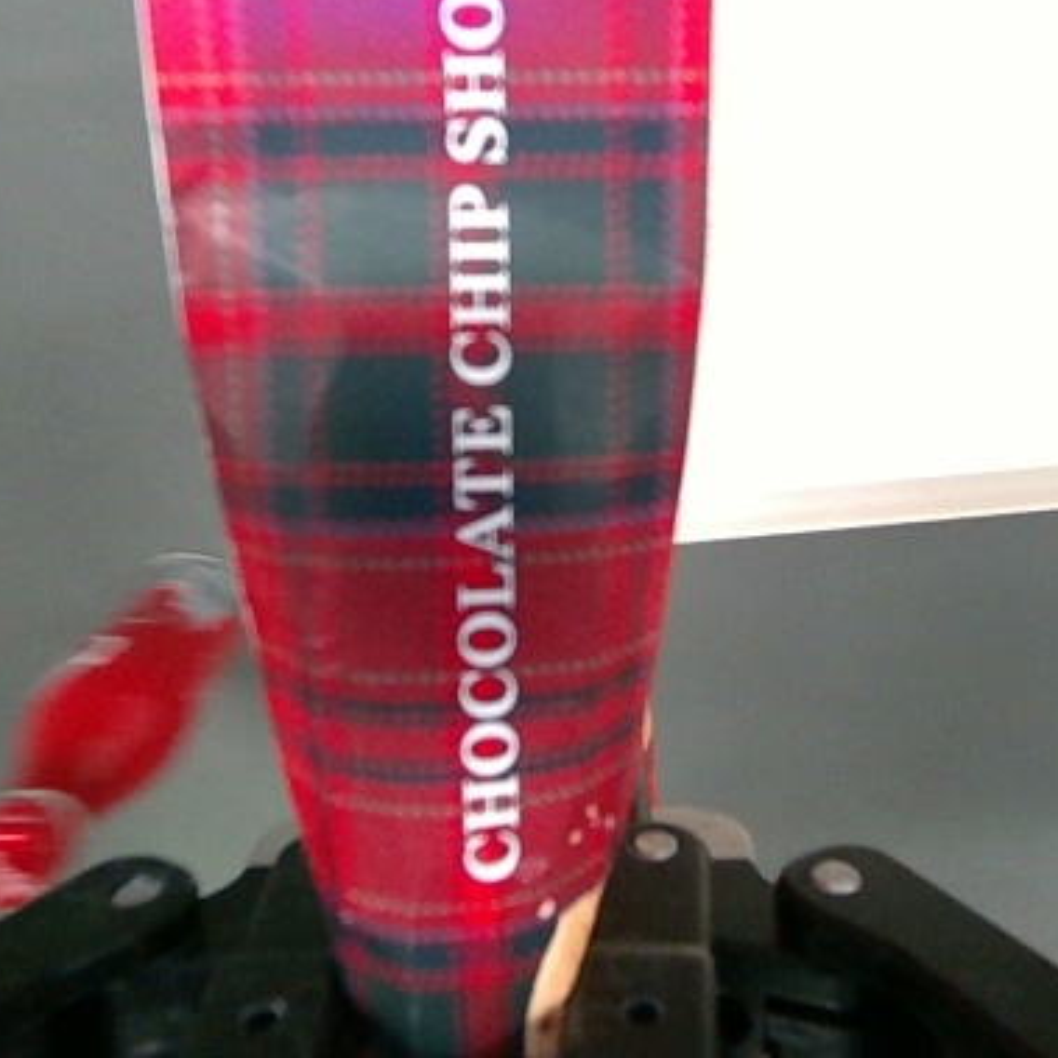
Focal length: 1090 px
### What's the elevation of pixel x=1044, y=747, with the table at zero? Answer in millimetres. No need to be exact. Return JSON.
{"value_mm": 0}

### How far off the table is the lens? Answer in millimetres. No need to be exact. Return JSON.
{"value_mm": 462}

